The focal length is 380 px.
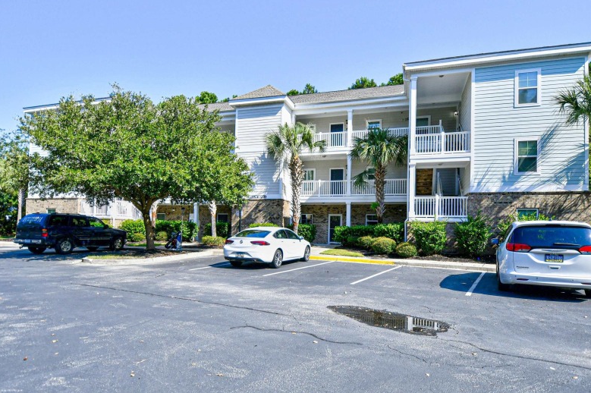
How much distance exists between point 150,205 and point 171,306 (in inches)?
430

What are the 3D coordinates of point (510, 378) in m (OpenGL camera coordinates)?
(2.28, -1.93, -3.97)

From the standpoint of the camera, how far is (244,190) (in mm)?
19125

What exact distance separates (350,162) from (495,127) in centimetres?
815

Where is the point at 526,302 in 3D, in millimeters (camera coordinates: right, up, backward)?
(4858, -2228, -7901)

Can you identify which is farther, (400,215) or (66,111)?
(400,215)

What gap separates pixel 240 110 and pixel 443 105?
12.4 m

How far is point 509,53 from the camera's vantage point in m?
16.9

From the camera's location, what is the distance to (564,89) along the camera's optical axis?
16245mm

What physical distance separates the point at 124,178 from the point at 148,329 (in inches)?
391

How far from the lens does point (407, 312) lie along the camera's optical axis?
696 cm

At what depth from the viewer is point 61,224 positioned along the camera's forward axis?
17321 millimetres

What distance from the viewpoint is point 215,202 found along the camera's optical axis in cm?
2077

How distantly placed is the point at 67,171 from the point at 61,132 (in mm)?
1695

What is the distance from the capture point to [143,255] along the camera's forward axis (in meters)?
16.2

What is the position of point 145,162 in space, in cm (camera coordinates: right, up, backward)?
(-549, 124, -1403)

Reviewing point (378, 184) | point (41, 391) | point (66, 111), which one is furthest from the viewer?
point (378, 184)

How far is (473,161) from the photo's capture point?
17519mm

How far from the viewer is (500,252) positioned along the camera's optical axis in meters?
9.25

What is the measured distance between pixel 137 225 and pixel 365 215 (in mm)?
14968

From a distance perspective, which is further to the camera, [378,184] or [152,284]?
[378,184]

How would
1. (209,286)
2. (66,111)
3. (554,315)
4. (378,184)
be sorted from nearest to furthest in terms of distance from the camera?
(554,315), (209,286), (66,111), (378,184)

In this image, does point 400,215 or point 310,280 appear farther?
point 400,215
